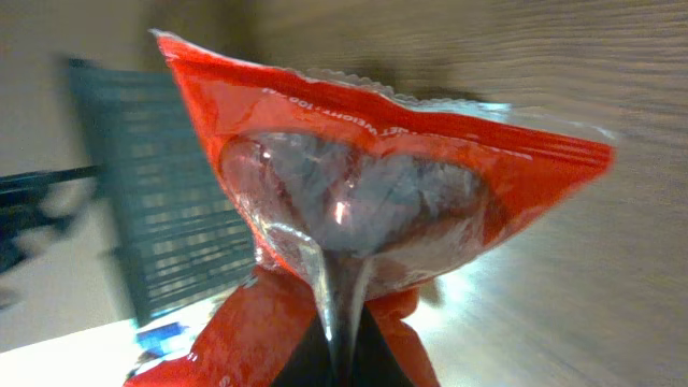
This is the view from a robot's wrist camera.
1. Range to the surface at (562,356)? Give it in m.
0.225 m
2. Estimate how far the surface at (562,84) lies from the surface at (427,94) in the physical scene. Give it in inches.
4.3 in
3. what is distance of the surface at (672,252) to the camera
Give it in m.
0.167 m
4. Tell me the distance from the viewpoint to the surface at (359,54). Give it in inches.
14.4 in
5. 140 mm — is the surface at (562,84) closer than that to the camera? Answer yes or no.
No
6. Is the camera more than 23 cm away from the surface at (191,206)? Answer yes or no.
Yes
